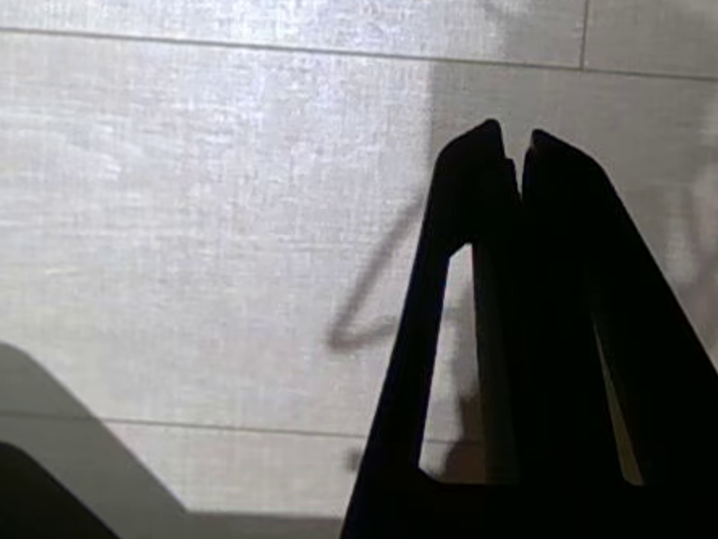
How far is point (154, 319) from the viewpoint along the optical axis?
54.7cm

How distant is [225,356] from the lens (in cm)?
55.0

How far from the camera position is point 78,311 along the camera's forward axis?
1.800ft

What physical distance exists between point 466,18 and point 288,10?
8.7cm

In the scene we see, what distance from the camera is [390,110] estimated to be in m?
0.516

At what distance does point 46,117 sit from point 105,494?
199mm

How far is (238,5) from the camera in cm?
50.8

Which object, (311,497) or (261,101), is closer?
(261,101)

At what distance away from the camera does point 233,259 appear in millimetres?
538

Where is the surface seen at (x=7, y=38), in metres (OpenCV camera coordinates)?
(-0.171, -0.114, 0.518)

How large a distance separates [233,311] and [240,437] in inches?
2.67

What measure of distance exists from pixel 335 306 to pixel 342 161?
0.247 ft

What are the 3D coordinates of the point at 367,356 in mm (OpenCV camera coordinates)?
(5, 44, 548)

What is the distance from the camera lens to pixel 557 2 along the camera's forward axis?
0.499 meters

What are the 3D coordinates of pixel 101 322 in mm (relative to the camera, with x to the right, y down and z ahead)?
(-131, 26, 549)

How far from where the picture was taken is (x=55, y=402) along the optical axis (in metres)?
0.561

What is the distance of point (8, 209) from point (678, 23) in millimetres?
346

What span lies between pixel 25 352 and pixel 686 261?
0.342 m

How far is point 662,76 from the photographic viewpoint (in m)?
0.504
